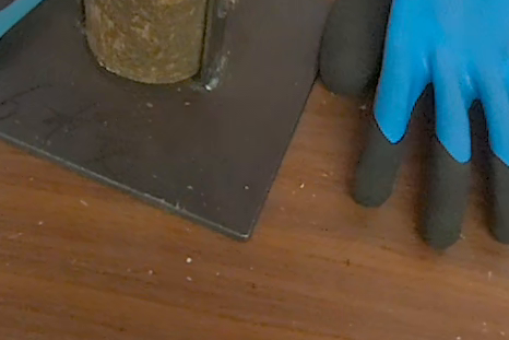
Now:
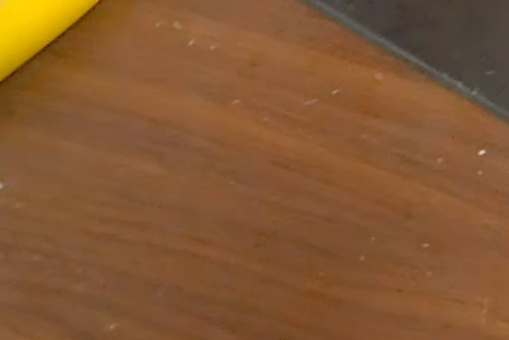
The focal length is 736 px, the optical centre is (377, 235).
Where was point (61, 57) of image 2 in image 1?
out of view
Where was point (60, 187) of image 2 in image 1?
out of view
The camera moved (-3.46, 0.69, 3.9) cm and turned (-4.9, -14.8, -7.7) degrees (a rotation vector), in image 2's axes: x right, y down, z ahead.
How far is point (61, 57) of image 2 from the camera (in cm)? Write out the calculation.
In image 1: out of view, so can't triangulate
Estimated depth ≈ 26.5 cm
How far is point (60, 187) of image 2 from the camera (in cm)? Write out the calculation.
In image 1: out of view, so can't triangulate
Estimated depth ≈ 24.8 cm
